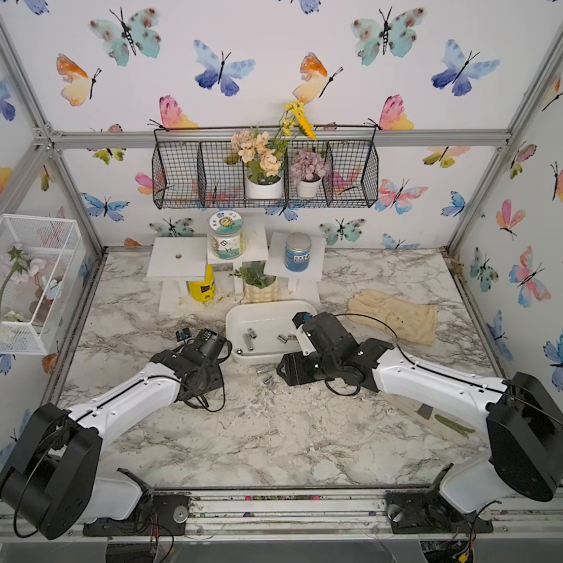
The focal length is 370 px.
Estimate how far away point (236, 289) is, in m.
1.084
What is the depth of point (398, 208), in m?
1.156
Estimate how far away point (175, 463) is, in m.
0.822
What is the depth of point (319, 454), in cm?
83.4
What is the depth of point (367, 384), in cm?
61.8
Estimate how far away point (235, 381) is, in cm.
94.4
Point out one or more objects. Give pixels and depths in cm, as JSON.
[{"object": "long chrome hex socket", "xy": [249, 336], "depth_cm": 100.9}, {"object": "aluminium front rail", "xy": [527, 510], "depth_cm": 76.9}, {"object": "green lidded white jar", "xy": [226, 226], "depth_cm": 84.1}, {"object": "blue can", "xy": [297, 248], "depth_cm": 90.6}, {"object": "white tiered display stand", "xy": [175, 262], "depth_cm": 99.1}, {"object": "small potted green plant", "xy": [258, 287], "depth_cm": 100.3}]
